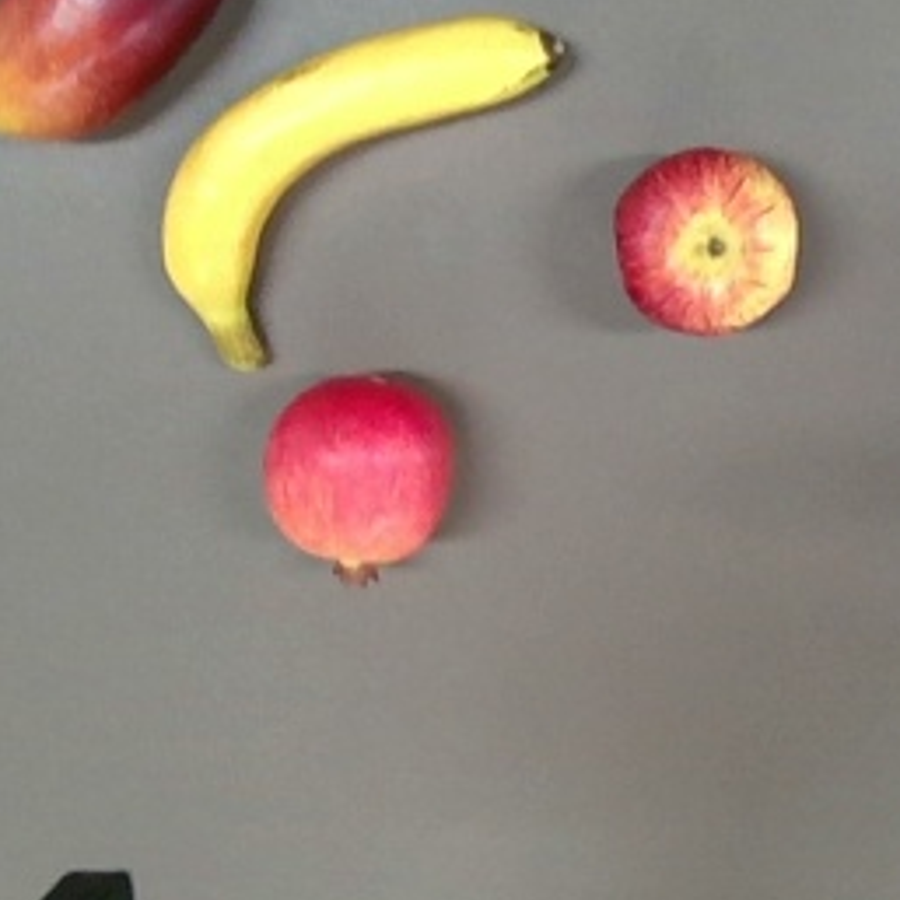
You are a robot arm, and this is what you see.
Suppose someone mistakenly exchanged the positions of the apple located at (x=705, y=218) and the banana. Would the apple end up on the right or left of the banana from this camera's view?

left

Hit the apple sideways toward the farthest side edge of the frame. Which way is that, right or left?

left

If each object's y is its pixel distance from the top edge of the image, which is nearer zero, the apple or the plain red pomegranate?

the apple

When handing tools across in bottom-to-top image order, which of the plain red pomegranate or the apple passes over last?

the apple

